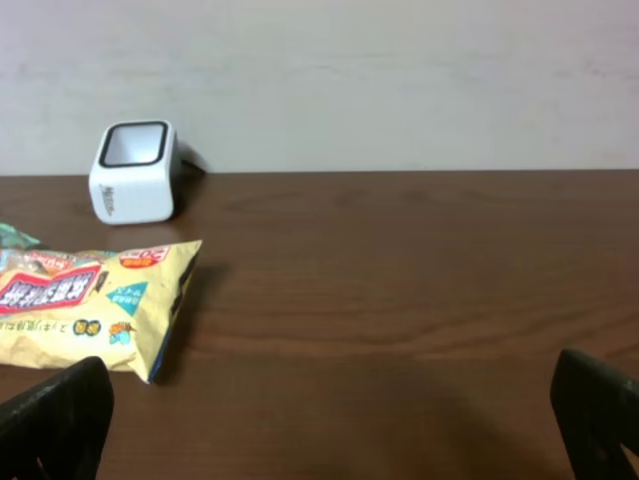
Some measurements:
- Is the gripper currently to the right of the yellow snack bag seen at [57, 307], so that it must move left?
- Yes.
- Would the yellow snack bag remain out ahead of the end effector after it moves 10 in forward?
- No.
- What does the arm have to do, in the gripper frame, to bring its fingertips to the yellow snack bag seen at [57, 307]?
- 7.7 in to the left, 4.1 in down and 7.5 in forward.
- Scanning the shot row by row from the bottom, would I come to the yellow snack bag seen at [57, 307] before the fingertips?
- No.
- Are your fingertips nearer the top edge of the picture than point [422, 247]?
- No.
